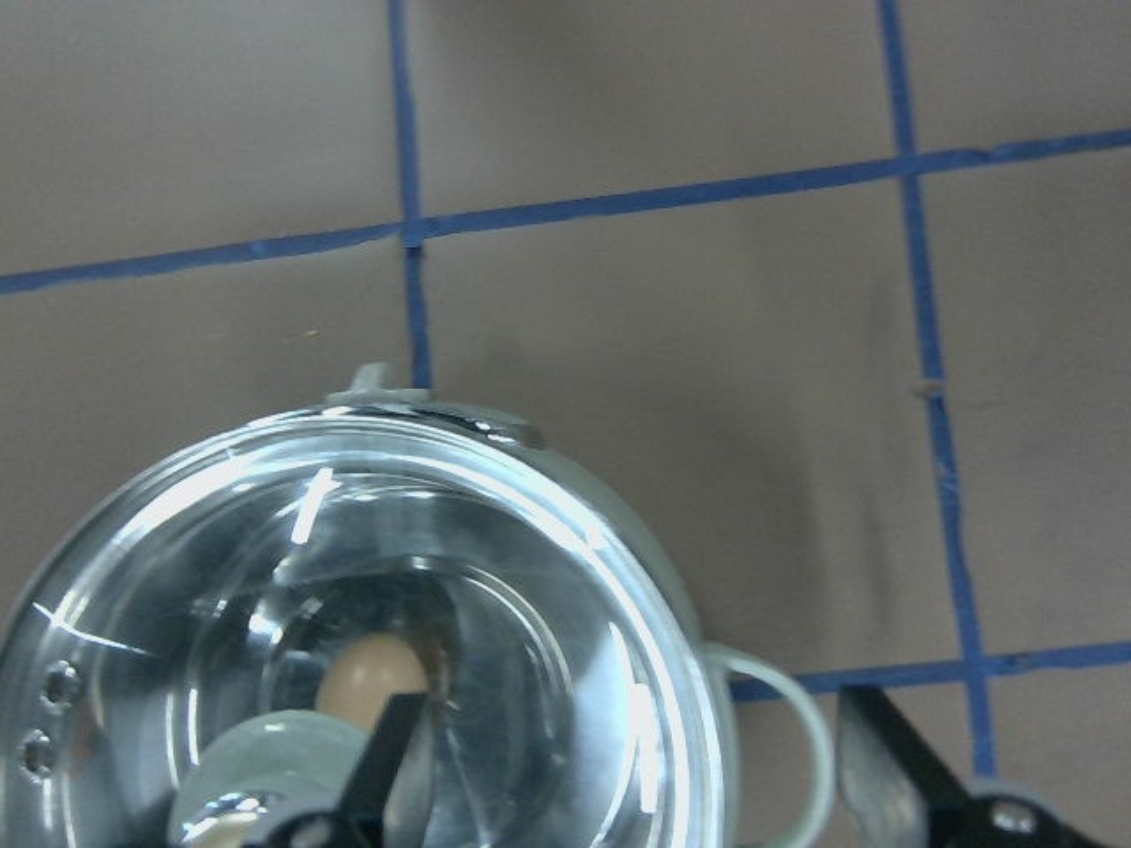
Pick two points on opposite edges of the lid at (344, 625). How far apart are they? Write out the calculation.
Physical size ≈ 22.0 cm
Edges: (13, 625), (686, 625)
Size in the image = 686 - 13 = 673 px
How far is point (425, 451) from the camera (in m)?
0.27
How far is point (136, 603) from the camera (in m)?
0.29
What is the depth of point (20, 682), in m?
0.27
